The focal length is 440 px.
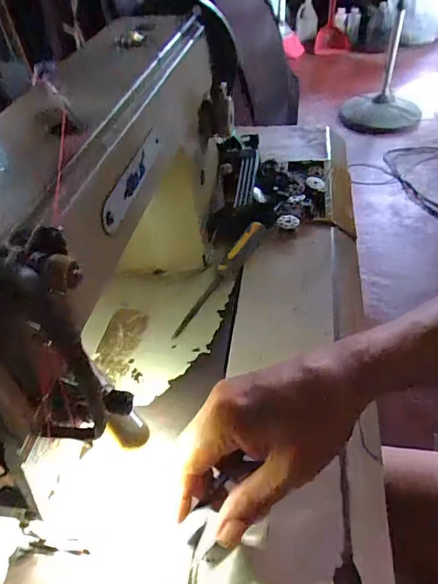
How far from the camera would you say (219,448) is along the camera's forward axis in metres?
0.254

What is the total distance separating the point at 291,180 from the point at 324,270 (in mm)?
137

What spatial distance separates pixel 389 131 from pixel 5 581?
244.2 cm

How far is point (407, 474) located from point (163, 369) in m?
0.294

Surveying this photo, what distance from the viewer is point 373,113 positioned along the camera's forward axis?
2.333m

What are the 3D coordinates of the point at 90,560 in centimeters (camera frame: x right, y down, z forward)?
(-8.1, 16.9, 28.4)

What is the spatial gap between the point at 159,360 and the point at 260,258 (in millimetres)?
180

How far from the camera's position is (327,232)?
517 millimetres

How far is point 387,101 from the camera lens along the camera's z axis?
2.409 m

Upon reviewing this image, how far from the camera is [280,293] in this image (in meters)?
0.521

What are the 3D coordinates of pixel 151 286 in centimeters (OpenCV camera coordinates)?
(-7.0, -0.6, 46.2)

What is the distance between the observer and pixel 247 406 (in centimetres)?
25.0

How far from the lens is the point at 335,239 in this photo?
1.703 feet

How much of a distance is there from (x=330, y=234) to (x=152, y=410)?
293 mm

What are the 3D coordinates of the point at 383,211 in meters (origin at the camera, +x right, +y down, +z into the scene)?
(0.674, -0.329, 1.805)

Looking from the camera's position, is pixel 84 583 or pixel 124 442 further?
pixel 84 583

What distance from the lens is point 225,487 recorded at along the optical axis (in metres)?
0.289

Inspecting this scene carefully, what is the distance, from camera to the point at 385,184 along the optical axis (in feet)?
6.355

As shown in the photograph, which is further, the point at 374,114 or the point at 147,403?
the point at 374,114

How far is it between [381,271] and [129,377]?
134.2 cm

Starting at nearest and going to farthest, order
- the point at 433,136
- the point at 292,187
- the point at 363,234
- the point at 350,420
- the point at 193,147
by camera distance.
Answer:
the point at 350,420, the point at 193,147, the point at 292,187, the point at 363,234, the point at 433,136

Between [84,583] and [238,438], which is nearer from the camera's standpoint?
[238,438]

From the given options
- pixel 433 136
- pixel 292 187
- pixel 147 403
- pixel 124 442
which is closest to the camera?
pixel 124 442
